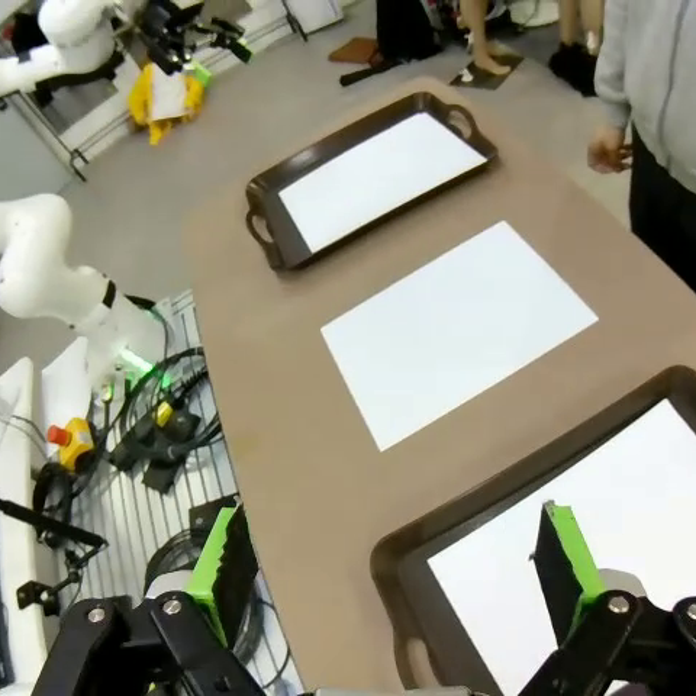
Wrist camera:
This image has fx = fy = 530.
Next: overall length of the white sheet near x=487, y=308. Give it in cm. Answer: About 29.7 centimeters
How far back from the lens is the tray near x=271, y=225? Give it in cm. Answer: About 85.6 centimeters
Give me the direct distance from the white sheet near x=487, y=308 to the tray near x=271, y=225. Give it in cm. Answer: About 42.2 centimeters
